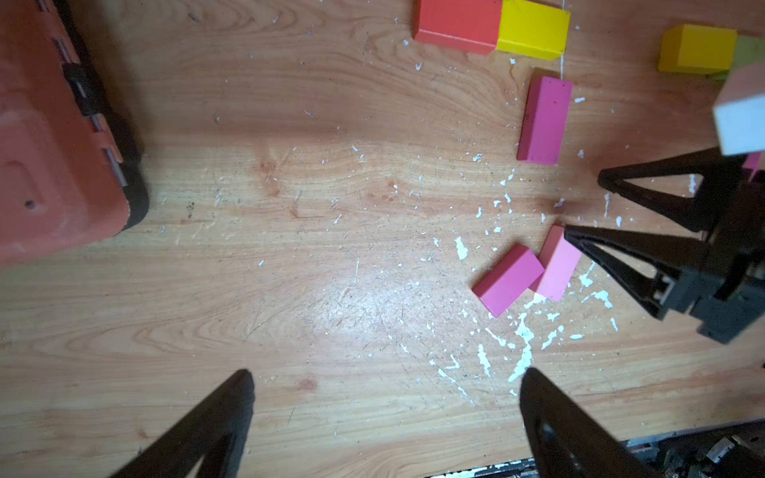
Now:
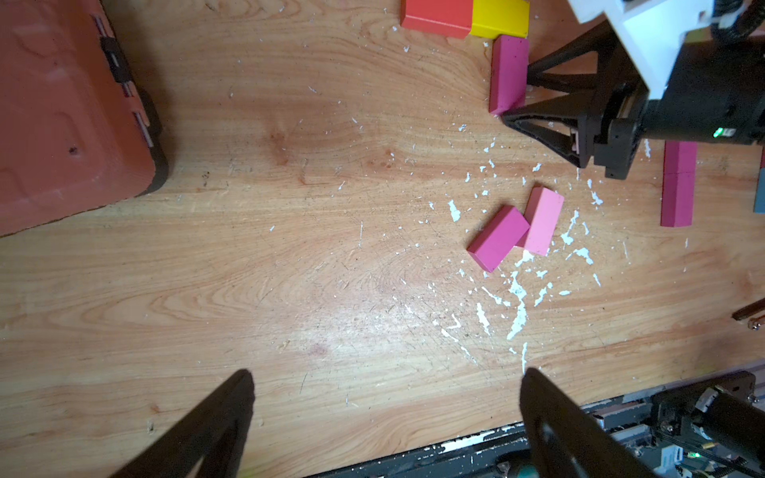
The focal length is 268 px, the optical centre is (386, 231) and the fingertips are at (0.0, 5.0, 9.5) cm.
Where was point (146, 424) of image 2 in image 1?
[133, 447]
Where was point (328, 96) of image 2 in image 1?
[326, 120]
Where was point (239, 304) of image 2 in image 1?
[226, 338]
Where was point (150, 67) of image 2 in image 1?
[128, 87]
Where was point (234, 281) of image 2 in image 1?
[220, 315]
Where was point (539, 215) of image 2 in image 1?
[556, 257]
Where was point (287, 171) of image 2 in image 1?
[279, 203]
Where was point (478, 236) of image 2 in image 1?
[486, 276]
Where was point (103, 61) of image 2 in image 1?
[67, 92]
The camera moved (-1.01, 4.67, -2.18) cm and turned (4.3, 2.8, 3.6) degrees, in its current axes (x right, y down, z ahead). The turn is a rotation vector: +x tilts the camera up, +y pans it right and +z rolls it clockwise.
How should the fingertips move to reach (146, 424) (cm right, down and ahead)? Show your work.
Match in image 1: (133, 447)
Lens distortion: small
With the camera's turn undone = (133, 447) rotated by (-4.3, -2.8, -3.6) degrees = (104, 513)
Shift in y = 513 − 424 = 89 px
Pixels from centre = 513 − 231 = 282 px
Depth = (focal length × move down − pixels from centre × move ahead) ÷ shift = (268 × 4.67 − 282 × (-2.18)) ÷ 89 = (1251.56 − (-614.76)) ÷ 89 = 1866.32 ÷ 89 = 21.0 cm
Right of the camera ≈ -18.9 cm
Down from the camera ≈ 14.3 cm
From the fingertips = (right, down, depth) − fingertips = (-18.9, 14.3, 21.0) − (0.0, 5.0, 9.5) = (-18.9, 9.3, 11.5) cm
Between the fingers? no
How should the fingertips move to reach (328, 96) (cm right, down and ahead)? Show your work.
Match in image 1: (326, 120)
Lens distortion: small
With the camera's turn undone = (326, 120) rotated by (-4.3, -2.8, -3.6) degrees = (308, 146)
Shift in y = 146 − 96 = 50 px
Pixels from centre = 146 − 231 = -85 px
Depth = (focal length × move down − pixels from centre × move ahead) ÷ shift = (268 × 4.67 − (-85) × (-2.18)) ÷ 50 = (1251.56 − 185.3) ÷ 50 = 1066.26 ÷ 50 = 21.3 cm
Right of the camera ≈ -4.6 cm
Down from the camera ≈ -10.0 cm
From the fingertips = (right, down, depth) − fingertips = (-4.6, -10.0, 21.3) − (0.0, 5.0, 9.5) = (-4.6, -15.0, 11.8) cm
Between the fingers? no
